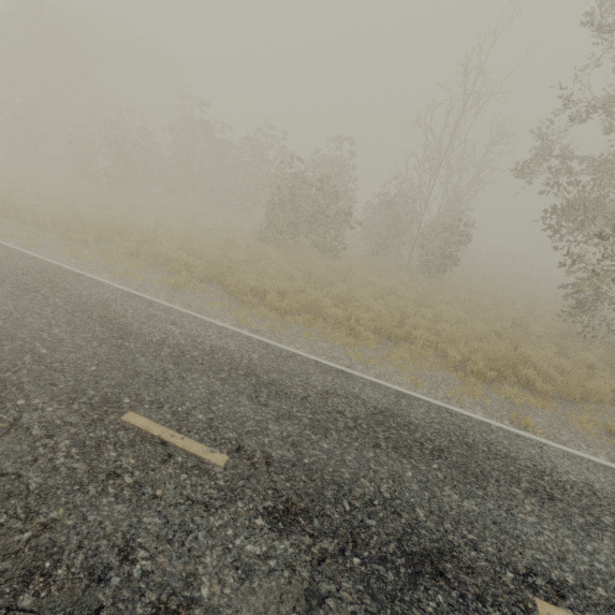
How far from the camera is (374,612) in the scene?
10.3ft

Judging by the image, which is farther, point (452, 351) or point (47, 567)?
point (452, 351)

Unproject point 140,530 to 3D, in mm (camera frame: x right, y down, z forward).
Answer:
(-1573, 2088, 3228)

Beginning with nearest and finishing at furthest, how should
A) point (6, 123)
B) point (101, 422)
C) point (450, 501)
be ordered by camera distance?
point (101, 422) → point (450, 501) → point (6, 123)

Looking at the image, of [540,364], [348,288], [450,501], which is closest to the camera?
[450,501]

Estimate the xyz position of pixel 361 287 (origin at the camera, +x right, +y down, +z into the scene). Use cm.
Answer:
(228, -89, 1479)

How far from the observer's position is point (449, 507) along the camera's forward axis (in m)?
4.46

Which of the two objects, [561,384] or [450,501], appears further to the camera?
[561,384]

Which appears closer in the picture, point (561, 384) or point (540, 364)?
point (561, 384)

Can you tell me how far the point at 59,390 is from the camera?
180 inches

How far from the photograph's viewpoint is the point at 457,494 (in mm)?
4706

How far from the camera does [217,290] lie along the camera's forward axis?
10470 mm

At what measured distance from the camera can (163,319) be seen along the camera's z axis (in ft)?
24.2

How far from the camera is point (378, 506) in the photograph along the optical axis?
13.7 ft

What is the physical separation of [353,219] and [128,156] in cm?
1525

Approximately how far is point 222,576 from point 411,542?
204cm

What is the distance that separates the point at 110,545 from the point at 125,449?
44.1 inches

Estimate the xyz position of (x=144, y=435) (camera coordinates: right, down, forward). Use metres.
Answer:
(-2.03, 1.58, 4.25)

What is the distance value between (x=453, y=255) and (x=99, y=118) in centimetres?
2985

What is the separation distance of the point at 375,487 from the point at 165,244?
11.6 metres

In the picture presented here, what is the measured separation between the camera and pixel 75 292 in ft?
24.6

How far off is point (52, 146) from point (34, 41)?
7.67 m

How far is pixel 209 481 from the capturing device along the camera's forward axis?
12.8ft
